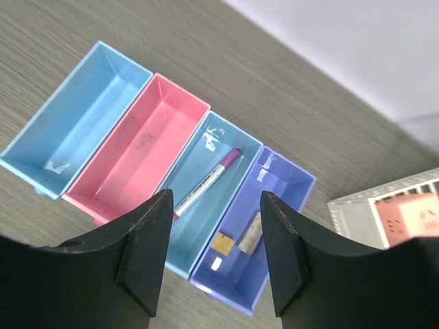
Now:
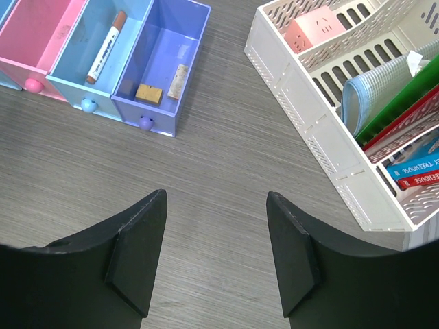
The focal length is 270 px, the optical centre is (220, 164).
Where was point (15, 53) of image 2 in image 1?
[92, 178]
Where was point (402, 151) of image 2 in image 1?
out of view
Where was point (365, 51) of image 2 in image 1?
out of view
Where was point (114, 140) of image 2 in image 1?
[169, 283]
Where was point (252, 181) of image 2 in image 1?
out of view
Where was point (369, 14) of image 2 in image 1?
out of view
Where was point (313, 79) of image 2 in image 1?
hidden
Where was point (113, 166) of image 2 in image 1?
[162, 314]
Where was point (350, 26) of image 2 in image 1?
out of view
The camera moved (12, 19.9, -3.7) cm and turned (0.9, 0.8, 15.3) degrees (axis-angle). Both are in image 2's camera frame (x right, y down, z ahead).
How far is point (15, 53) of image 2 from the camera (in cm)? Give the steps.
Match in image 1: (92, 178)
Lens distortion: small
Corrected for the turn = (92, 178) rotated by (-0.9, -0.8, -15.3) degrees = (96, 216)
Shift in y = 216 − 53 = 163 px
Pixels from centre = 216 − 164 = 52 px
Depth = (focal length × move down − pixels from centre × move ahead) ÷ shift = (270 × 19.9 − 52 × (-3.7)) ÷ 163 = (5373 − (-192.4)) ÷ 163 = 5565.4 ÷ 163 = 34.1 cm
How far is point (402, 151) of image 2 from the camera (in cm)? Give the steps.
Match in image 1: out of view, so can't triangulate
Depth ≈ 40.6 cm
